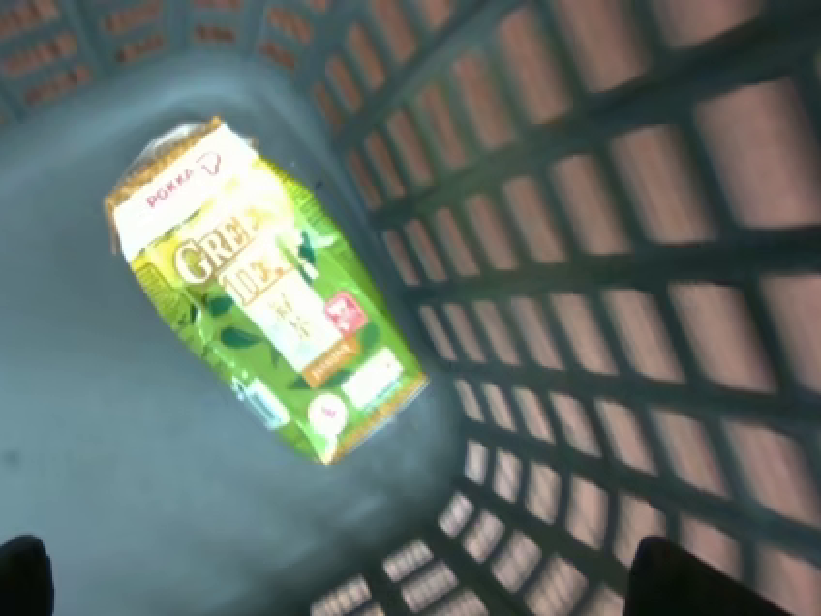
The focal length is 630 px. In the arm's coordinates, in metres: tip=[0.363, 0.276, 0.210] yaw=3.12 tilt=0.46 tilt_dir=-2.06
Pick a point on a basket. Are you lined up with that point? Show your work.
Basket: pixel (628, 177)
Going straight down, the gripper lands at: (231, 408)
Offset right in the image: about 0.073 m
Offset up in the image: about 0.071 m
Image right, in the arm's axes = (cos(yaw), sin(yaw)) = (cos(3.12), sin(3.12)) = (-1.000, 0.022)
Image up, in the arm's axes = (-sin(yaw), cos(yaw)) = (-0.022, -1.000)
Move = offset right * image right + offset up * image up = 0.073 * (-1.000, 0.022) + 0.071 * (-0.022, -1.000) = (-0.075, -0.069) m
Target = tip + move = (0.363, 0.276) + (-0.075, -0.069) = (0.288, 0.207) m
Distance to move = sqrt((-0.075)^2 + (-0.069)^2) = 0.102 m
Lined up (within 0.02 m)? 0.102 >= 0.02, so no
